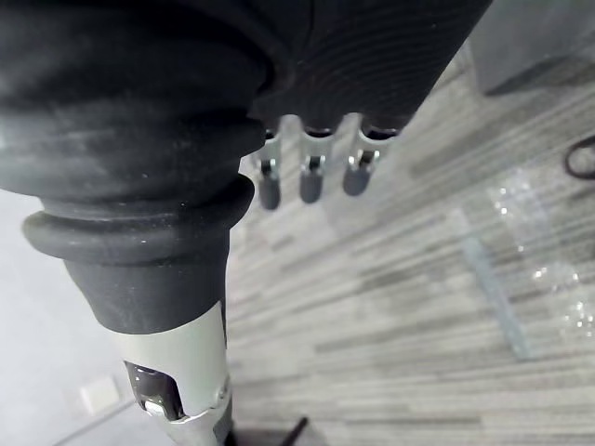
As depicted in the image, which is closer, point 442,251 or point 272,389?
point 442,251

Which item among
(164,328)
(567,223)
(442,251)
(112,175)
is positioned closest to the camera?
(112,175)

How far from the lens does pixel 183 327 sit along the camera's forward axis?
0.068 meters

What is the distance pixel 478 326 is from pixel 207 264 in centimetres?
71.6

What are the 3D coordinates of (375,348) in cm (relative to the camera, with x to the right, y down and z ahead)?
(22.9, 31.1, 77.0)

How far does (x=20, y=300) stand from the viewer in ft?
2.733

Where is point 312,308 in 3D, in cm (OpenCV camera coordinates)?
(6.7, 22.7, 87.3)

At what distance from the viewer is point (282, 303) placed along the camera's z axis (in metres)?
0.950

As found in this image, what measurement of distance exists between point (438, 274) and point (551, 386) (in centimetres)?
29.2

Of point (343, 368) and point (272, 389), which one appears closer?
point (343, 368)

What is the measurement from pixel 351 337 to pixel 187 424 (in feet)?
2.600

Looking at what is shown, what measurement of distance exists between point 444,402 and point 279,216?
2.141 feet

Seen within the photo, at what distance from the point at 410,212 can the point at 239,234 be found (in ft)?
1.934

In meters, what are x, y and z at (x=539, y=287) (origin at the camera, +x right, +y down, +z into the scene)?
(0.472, 0.100, 0.534)

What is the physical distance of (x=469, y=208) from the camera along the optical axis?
0.580 metres

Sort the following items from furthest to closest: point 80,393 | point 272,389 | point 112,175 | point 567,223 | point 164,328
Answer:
point 272,389 > point 80,393 > point 567,223 > point 164,328 > point 112,175

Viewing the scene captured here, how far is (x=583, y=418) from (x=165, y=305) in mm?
820

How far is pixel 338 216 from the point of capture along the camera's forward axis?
2.504ft

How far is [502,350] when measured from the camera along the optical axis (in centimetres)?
58.9

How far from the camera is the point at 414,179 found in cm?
63.3

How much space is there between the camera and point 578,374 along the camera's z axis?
1.697ft

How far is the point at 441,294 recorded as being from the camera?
25.29 inches
